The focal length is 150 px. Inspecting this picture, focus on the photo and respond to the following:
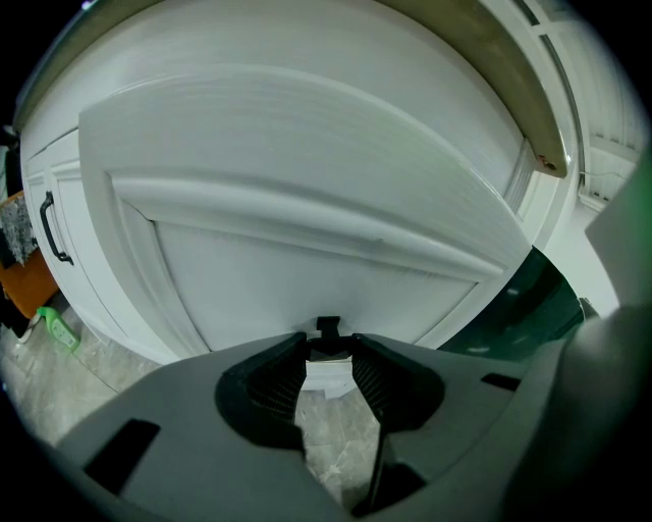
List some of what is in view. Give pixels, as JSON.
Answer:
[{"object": "black handle", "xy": [48, 230]}]

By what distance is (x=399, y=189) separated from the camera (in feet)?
0.202
